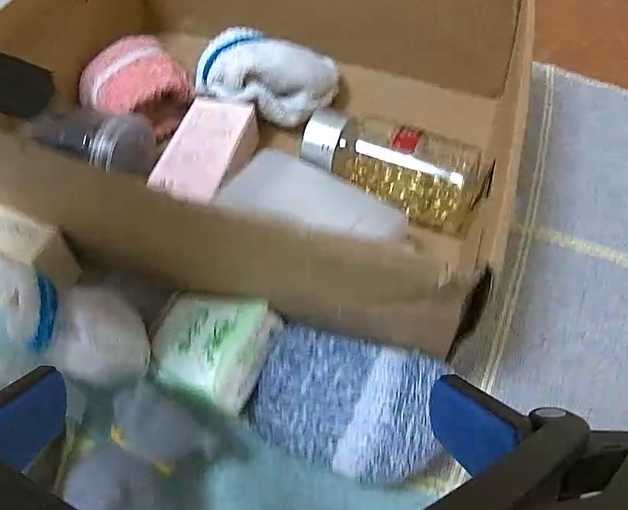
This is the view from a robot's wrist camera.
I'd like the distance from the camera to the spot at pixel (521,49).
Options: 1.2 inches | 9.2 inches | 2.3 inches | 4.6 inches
9.2 inches
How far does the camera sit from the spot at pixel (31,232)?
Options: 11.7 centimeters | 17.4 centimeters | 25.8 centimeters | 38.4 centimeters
25.8 centimeters
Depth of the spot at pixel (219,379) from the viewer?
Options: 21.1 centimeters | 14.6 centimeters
21.1 centimeters
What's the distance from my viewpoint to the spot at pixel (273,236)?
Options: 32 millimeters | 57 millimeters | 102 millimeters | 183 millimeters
183 millimeters
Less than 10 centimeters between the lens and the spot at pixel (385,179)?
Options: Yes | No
No
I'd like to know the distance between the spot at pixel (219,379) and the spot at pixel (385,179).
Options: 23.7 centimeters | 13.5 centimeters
13.5 centimeters
